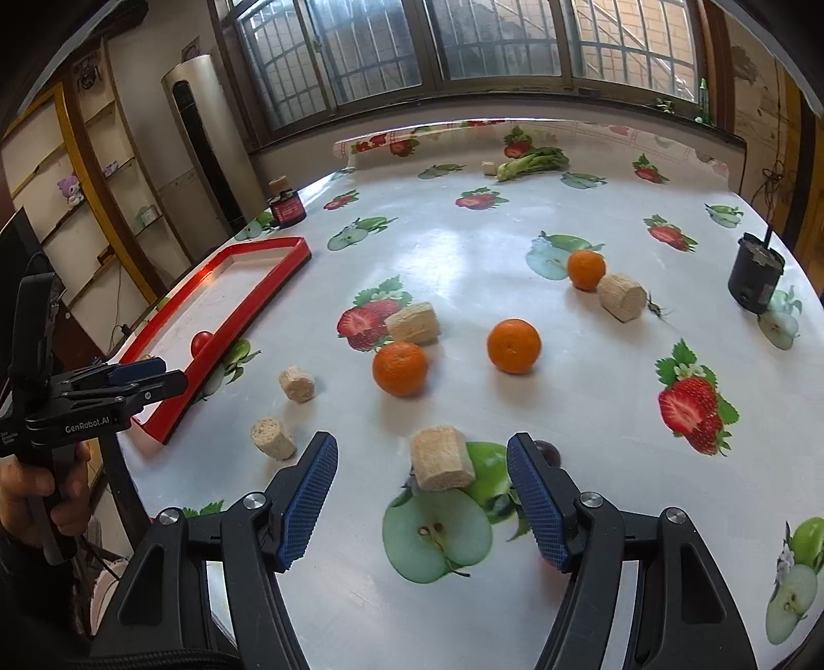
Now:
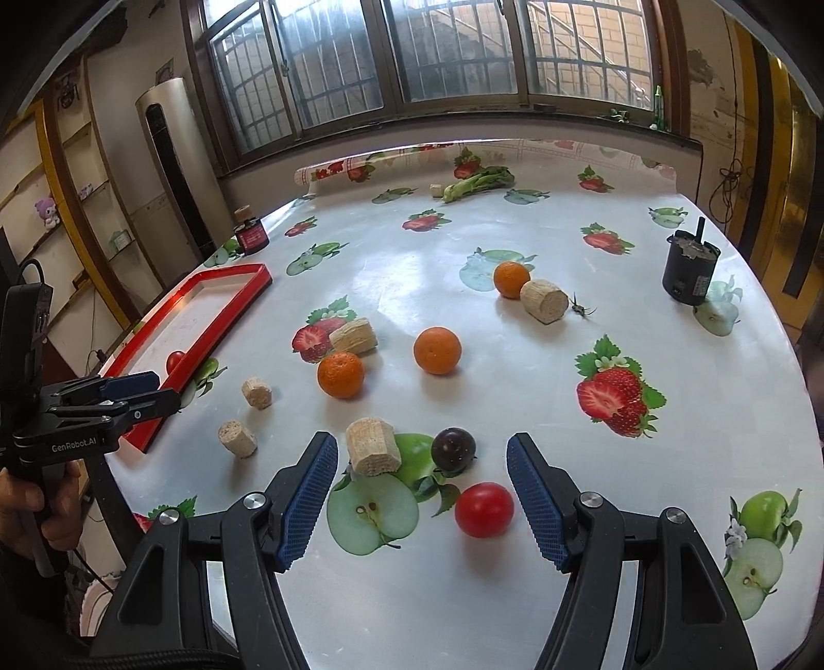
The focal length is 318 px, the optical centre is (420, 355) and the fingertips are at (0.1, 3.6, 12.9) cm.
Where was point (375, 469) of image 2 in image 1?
[443, 485]
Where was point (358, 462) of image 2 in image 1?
[427, 478]
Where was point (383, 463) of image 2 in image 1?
[455, 478]
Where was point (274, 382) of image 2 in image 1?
[317, 371]
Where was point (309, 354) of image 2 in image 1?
[358, 341]
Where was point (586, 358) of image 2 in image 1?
[666, 364]
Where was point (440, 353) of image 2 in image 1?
[520, 350]
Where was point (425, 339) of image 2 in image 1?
[503, 332]
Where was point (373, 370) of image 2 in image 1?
[436, 364]
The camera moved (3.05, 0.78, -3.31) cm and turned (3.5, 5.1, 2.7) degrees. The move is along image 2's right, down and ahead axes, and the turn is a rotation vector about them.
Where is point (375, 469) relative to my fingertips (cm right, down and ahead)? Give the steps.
Match in image 1: (443, 485)
Lens distortion: too large to triangulate
Estimated depth: about 19.0 cm
Right of the camera: about -2.9 cm
Down from the camera: about 7.2 cm
From the fingertips = (right, down, depth) - fingertips = (-2.9, 7.2, 19.0) - (0.1, 3.6, 12.9) = (-3.0, 3.6, 6.1) cm
Is that point where the fingertips would close? no
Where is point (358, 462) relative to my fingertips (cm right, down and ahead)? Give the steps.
Match in image 1: (427, 478)
Lens distortion: too large to triangulate
Estimated depth: about 18.1 cm
Right of the camera: about -3.7 cm
Down from the camera: about 6.4 cm
From the fingertips = (right, down, depth) - fingertips = (-3.7, 6.4, 18.1) - (0.1, 3.6, 12.9) = (-3.8, 2.8, 5.2) cm
Is that point where the fingertips would close? no
